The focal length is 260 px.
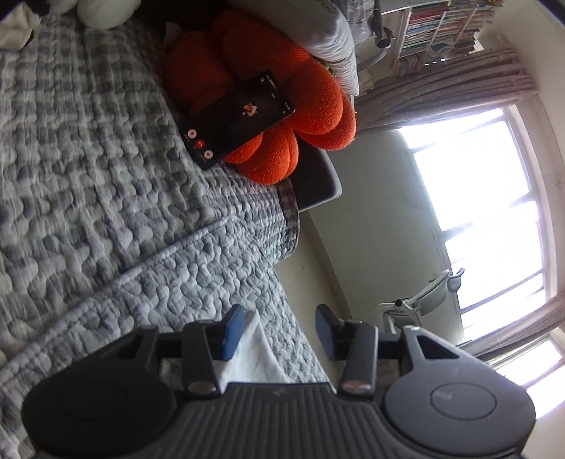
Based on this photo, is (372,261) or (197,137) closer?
(197,137)

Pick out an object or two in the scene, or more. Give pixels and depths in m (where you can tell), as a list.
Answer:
- black phone [236,119]: 0.335 m
- curtained window [476,211]
- white garment [259,357]
- orange flower-shaped cushion [315,97]: 0.345 m
- grey quilted bed cover [105,197]: 0.198 m

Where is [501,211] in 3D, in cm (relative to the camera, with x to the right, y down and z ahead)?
(200.3, -33.3, 172.7)

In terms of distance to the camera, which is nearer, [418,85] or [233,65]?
[233,65]

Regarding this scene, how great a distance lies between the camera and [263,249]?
1.713ft

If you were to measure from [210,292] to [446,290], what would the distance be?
6.771 ft

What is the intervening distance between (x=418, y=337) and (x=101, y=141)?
294 millimetres

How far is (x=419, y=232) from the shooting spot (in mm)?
1994

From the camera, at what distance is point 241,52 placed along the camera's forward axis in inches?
12.25

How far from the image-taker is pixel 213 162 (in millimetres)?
365

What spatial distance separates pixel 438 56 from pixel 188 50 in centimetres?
200.3

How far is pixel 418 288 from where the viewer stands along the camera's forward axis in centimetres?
208.9

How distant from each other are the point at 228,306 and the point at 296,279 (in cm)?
141.9

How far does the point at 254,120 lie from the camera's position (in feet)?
1.115

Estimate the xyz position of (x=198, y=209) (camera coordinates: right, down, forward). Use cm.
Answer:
(-9.4, -4.6, 30.2)

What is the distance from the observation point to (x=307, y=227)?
2.217 metres

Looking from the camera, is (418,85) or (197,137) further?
(418,85)

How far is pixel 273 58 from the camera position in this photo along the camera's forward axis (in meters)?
0.311
